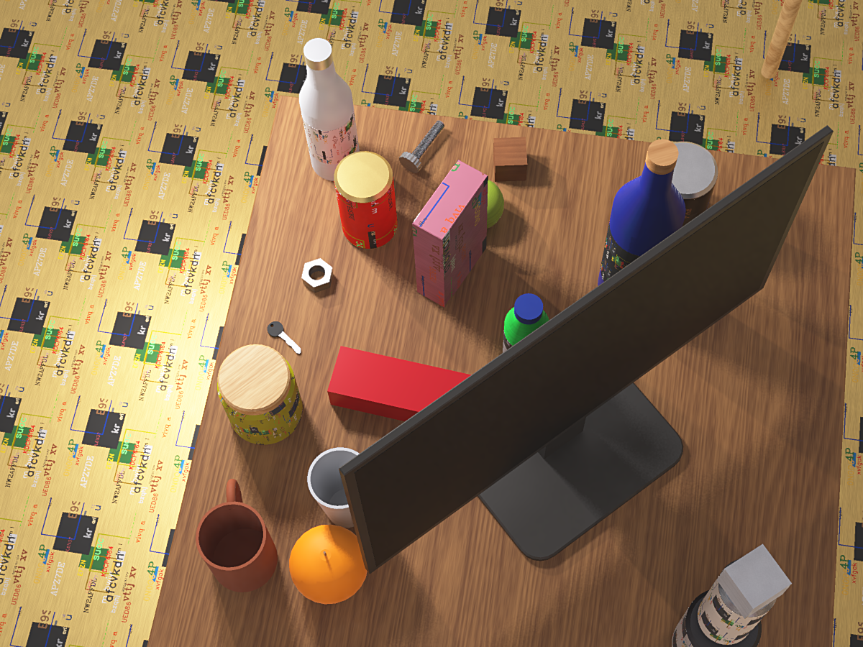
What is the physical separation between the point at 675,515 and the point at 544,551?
15.0 cm

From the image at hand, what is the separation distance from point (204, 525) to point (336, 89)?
1.630ft

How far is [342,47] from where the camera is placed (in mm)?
2661

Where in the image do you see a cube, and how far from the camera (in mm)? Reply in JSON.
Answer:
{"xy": [754, 581], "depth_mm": 1231}

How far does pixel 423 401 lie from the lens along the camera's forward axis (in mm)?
1564

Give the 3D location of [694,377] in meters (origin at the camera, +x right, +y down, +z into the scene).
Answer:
(0.297, 0.061, 1.614)

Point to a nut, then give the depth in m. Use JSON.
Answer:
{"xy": [316, 267], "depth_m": 1.669}

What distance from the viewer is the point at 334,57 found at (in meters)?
2.653

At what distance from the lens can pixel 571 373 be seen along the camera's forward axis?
132.5 centimetres

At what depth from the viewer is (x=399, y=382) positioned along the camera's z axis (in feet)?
5.162

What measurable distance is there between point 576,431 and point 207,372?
998 mm

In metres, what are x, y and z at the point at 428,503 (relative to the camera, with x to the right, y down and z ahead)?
(-0.003, 0.172, 1.363)

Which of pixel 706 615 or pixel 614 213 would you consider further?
pixel 614 213

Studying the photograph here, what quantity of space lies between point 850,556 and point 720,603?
3.473ft

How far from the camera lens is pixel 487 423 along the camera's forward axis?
1.278 metres

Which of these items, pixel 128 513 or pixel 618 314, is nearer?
pixel 618 314

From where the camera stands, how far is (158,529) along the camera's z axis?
2295mm

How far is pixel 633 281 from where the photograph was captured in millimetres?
1222

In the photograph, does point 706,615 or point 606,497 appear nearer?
point 706,615
